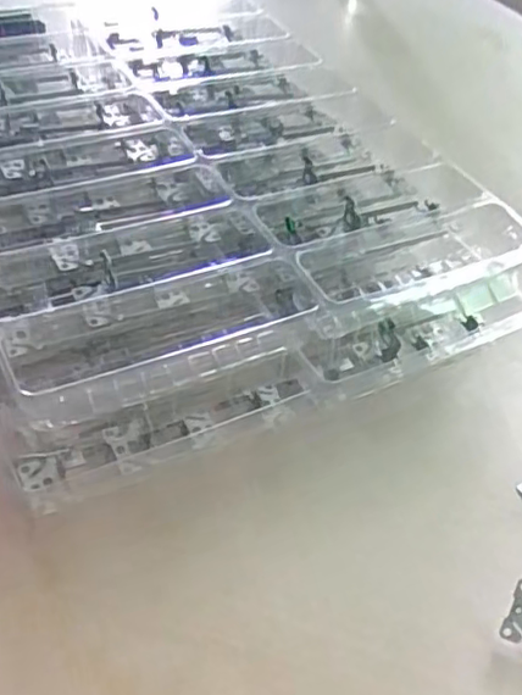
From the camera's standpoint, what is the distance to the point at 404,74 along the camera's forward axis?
929 mm

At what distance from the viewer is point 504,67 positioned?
2.818 feet

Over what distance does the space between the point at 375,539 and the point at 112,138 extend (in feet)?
1.08

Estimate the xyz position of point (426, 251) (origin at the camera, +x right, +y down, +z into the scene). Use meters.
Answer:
(0.111, -0.064, 0.467)

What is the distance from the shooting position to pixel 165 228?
441 mm

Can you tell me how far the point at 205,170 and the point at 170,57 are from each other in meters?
0.18

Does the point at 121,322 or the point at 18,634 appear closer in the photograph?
the point at 18,634

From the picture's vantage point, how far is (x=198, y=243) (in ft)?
1.50

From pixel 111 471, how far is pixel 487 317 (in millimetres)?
245

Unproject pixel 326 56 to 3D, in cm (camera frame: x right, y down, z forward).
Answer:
(8.6, -37.9, 92.8)

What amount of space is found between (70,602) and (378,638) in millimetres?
160

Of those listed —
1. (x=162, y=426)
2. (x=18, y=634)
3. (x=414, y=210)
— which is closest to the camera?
(x=18, y=634)

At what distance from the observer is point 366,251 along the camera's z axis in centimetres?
45.0

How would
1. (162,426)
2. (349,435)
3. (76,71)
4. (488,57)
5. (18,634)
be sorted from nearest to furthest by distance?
(18,634)
(162,426)
(349,435)
(76,71)
(488,57)

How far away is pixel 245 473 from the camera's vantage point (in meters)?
0.39

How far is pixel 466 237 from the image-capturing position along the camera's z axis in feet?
1.52

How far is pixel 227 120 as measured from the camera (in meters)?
0.52

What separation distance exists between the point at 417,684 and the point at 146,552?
0.15 meters

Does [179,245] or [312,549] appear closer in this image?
[312,549]

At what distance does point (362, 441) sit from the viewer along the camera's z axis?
1.386ft

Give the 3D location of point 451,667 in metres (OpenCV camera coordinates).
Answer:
(0.098, 0.164, 0.346)

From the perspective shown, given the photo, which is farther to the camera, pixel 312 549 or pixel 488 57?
pixel 488 57

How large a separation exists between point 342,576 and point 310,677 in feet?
0.18
